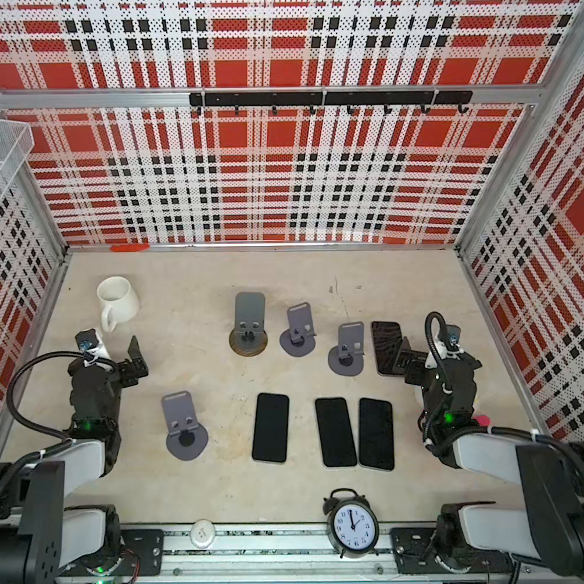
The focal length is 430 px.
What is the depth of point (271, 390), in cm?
94.9
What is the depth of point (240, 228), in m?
1.272
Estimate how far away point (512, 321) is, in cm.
106.2
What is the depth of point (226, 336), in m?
1.045
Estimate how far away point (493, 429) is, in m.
0.606
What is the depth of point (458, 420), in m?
0.710
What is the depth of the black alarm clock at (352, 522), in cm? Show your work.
Opposite edges: (327, 528), (376, 516)
True size ≈ 9.2 cm
Size in pixels = sqrt((376 - 327)^2 + (528 - 516)^2) = 50 px
Depth = focal length * true size / size in pixels = 430 * 9.2 / 50 = 79.1 cm
